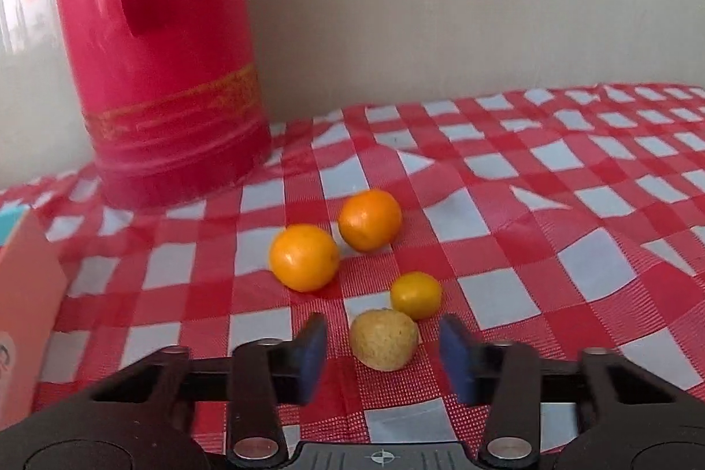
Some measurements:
If someone viewed this photo upside down, would the larger orange located at (x=304, y=257) look higher than the tall red thermos located at (x=152, y=11) to them?
A. yes
B. no
Answer:
A
Which direction, right or left, in the image should the larger orange located at (x=304, y=257) be carried to place it onto the small yellow-orange fruit located at (x=416, y=295)?
A. right
B. left
Answer:
A
To reach the tall red thermos located at (x=152, y=11) starting at the larger orange located at (x=304, y=257), which would be the wrong way to move in the image, right or left?
A. right
B. left
Answer:
A
If the image is cropped to the columns between its right edge and the small yellow-orange fruit located at (x=416, y=295)'s center, is the tall red thermos located at (x=152, y=11)'s center inside the crop?
A. no
B. yes
Answer:
A
